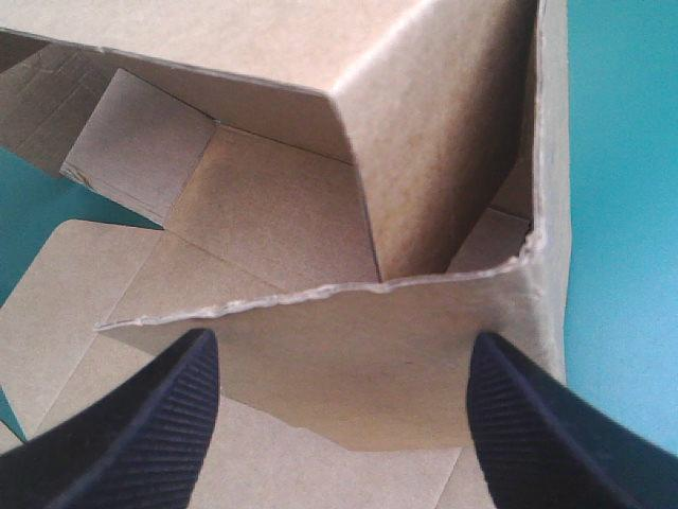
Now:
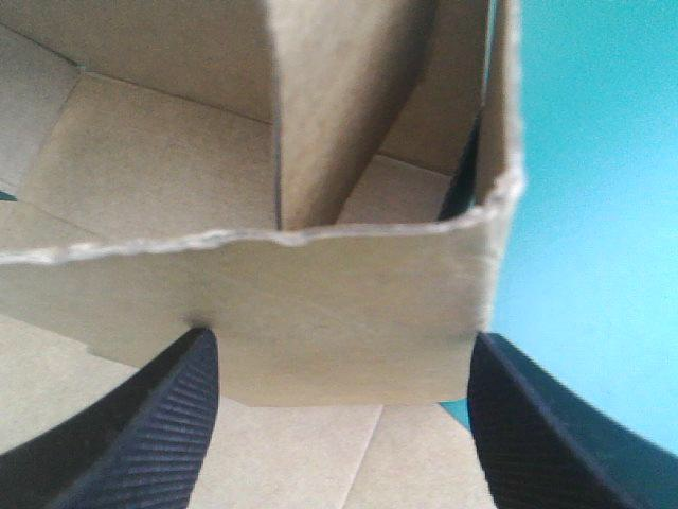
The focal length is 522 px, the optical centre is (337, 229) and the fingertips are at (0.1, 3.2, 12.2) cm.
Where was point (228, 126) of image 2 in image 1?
[334, 172]
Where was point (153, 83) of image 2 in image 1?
[273, 135]
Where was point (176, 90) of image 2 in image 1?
[292, 142]
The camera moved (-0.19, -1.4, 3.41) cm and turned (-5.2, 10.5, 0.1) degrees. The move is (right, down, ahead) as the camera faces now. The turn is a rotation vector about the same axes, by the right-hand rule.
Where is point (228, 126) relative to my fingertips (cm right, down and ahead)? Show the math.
In image 1: (334, 172)
Lens distortion: small, but there's too little parallax to triangulate reliably
Estimated depth ~ 30.0 cm
Right of the camera = (x - centre x) * depth / focal length = (228 - 337) * 30.0 / 522 = -6.3 cm
Down from the camera = (y - centre y) * depth / focal length = (126 - 229) * 30.0 / 522 = -5.9 cm
From the fingertips = (right, down, depth) - fingertips = (-6.3, -5.9, 30.0) - (0.1, 3.2, 12.2) = (-6.4, -9.1, 17.8) cm
Between the fingers? no
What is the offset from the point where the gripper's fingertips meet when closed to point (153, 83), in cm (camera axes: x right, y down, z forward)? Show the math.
In image 1: (273, 135)
Lens distortion: small, but there's too little parallax to triangulate reliably
Estimated depth ~ 30.6 cm
Right of the camera = (x - centre x) * depth / focal length = (153 - 337) * 30.6 / 522 = -10.8 cm
Down from the camera = (y - centre y) * depth / focal length = (83 - 229) * 30.6 / 522 = -8.6 cm
From the fingertips = (right, down, depth) - fingertips = (-10.8, -8.6, 30.6) - (0.1, 3.2, 12.2) = (-10.9, -11.8, 18.4) cm
Between the fingers? no
